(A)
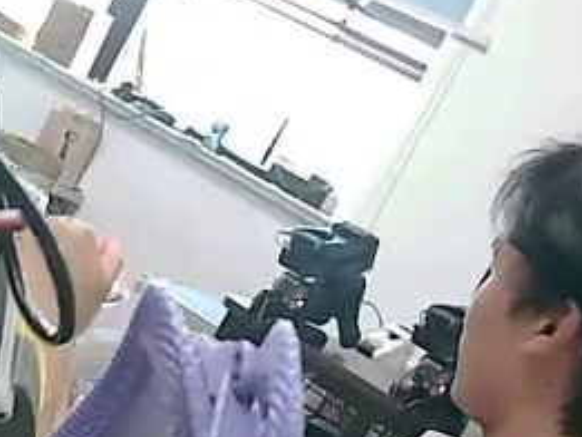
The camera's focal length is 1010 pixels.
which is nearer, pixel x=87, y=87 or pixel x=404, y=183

pixel x=404, y=183

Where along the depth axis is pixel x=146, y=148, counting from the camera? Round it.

~322cm

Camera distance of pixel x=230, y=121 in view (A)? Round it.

~311cm

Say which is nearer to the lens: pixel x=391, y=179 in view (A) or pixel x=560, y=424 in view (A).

pixel x=560, y=424 in view (A)

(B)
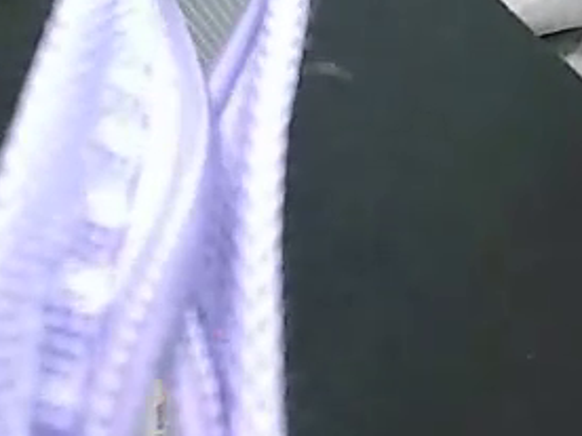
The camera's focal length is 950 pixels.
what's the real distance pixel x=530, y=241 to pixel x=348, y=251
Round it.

~8cm

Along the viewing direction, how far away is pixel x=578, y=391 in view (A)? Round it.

~68cm

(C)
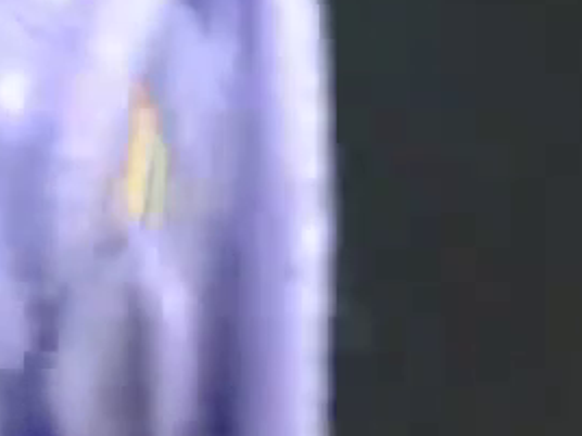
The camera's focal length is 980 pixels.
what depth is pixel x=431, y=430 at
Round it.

~32cm

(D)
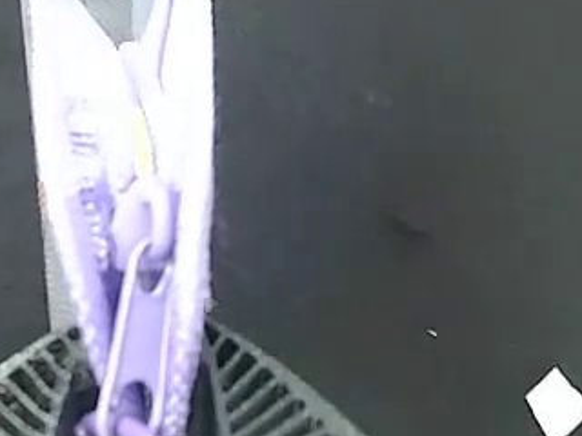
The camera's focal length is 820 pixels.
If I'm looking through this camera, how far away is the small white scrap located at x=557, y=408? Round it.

~36cm

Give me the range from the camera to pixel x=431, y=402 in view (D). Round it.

~35cm

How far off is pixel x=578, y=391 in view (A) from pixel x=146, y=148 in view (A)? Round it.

~265cm

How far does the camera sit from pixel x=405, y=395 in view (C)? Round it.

~31cm

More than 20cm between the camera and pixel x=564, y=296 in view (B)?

yes

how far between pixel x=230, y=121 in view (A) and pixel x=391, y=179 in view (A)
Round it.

~71cm

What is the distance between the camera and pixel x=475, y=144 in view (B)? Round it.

~40cm

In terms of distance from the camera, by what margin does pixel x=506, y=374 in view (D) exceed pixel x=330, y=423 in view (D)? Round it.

~25cm

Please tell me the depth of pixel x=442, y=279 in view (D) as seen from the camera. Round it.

~37cm

